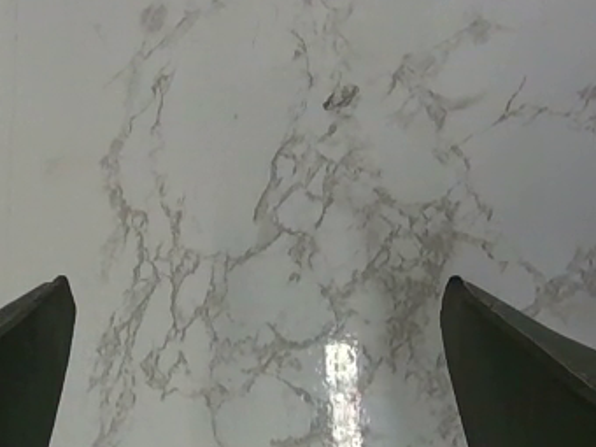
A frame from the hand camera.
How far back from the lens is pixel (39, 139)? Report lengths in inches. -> About 11.7 in.
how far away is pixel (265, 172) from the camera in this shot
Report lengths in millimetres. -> Somewhere near 246 mm.
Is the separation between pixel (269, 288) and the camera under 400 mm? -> yes
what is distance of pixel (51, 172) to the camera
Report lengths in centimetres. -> Close to 29.1 cm.
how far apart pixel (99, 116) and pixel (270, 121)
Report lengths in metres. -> About 0.083 m, straight-line.
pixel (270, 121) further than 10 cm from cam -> yes
